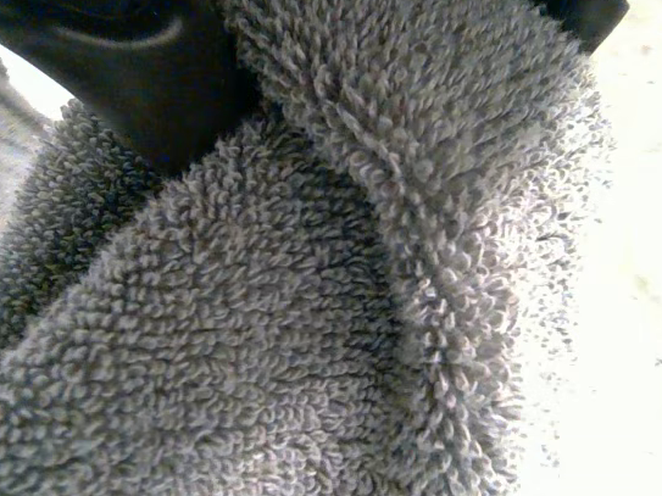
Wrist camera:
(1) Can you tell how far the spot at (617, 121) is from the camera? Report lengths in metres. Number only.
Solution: 0.609
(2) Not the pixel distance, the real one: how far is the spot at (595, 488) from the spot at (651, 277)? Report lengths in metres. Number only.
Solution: 0.272
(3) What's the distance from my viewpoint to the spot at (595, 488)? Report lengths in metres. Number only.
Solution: 0.492
